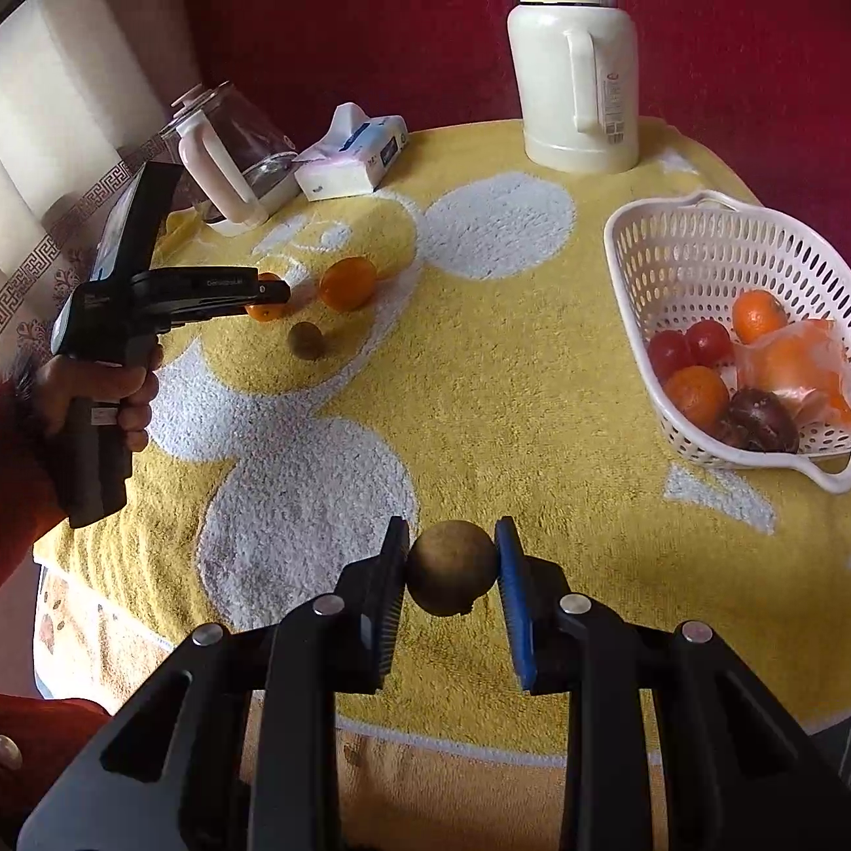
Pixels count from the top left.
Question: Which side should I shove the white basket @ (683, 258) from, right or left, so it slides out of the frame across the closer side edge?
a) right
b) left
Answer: b) left

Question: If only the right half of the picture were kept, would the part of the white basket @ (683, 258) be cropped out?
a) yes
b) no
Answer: b) no

